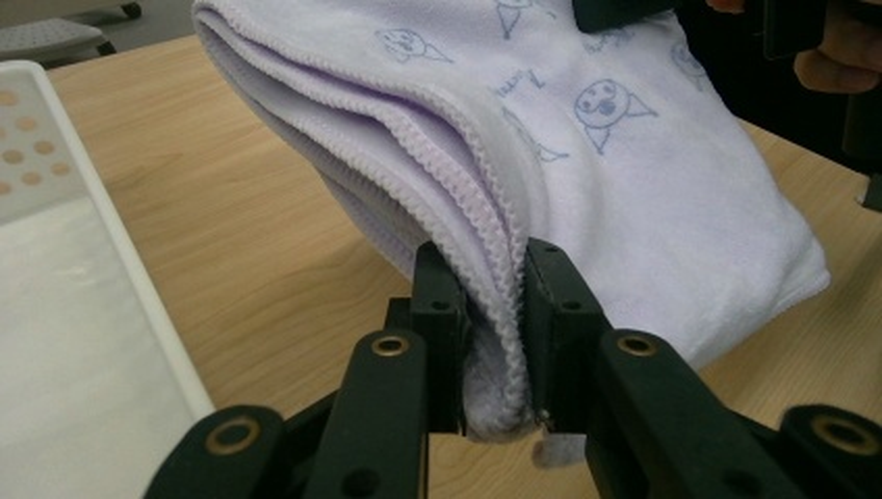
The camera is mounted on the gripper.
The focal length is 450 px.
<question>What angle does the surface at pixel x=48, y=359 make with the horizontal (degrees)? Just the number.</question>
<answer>1</answer>
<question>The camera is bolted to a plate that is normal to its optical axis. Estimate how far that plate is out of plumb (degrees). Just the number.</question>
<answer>49</answer>
